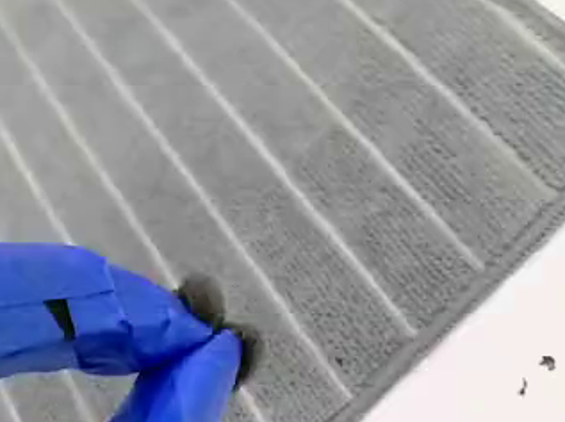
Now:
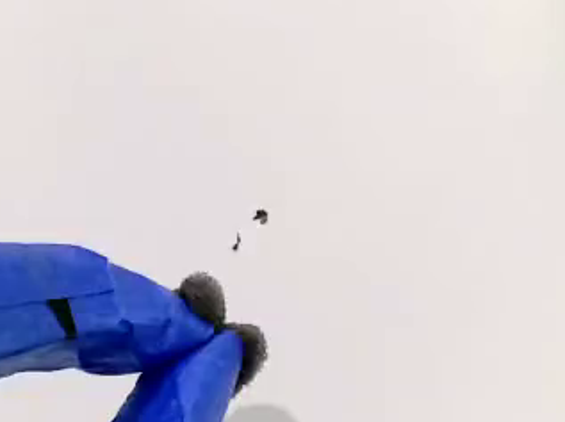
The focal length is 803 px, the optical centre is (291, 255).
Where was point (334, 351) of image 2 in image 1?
out of view
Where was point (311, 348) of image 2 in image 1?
out of view
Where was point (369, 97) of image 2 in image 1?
out of view
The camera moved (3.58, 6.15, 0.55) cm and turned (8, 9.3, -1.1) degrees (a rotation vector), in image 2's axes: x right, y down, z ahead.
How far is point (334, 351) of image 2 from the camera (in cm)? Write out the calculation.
Match in image 1: out of view, so can't triangulate
Depth: about 17.4 cm
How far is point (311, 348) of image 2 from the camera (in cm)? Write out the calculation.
Match in image 1: out of view, so can't triangulate
Depth: about 17.6 cm
